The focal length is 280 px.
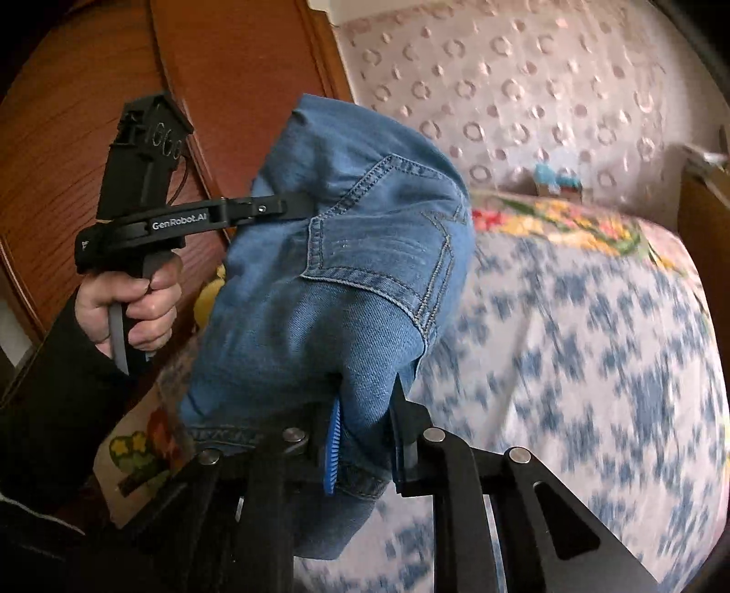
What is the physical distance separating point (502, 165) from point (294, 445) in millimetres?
2111

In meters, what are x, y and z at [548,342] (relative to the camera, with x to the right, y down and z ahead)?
(0.214, 0.032, 0.264)

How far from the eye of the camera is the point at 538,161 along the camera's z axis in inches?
55.20

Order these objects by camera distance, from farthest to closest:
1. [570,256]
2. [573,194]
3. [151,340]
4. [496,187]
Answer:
[496,187]
[573,194]
[570,256]
[151,340]

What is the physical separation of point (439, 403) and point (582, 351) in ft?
0.58

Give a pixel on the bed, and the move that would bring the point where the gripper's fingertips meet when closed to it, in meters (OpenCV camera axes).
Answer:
(592,329), offset (0.279, -0.018, 0.121)

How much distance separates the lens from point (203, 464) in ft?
0.21

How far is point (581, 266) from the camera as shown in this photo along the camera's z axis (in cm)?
33.0

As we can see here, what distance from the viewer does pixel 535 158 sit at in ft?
4.58

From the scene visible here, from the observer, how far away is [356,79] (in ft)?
5.14

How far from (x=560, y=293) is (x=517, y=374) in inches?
6.01

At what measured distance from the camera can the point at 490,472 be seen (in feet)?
0.21

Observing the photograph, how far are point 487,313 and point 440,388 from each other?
123 millimetres

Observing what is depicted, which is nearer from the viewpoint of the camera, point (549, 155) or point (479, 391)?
point (479, 391)

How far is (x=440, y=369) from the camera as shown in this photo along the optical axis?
28.8 centimetres

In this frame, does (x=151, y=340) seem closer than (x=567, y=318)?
Yes

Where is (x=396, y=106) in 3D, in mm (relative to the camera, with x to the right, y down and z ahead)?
(269, -1535, 1633)

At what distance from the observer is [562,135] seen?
1.18m
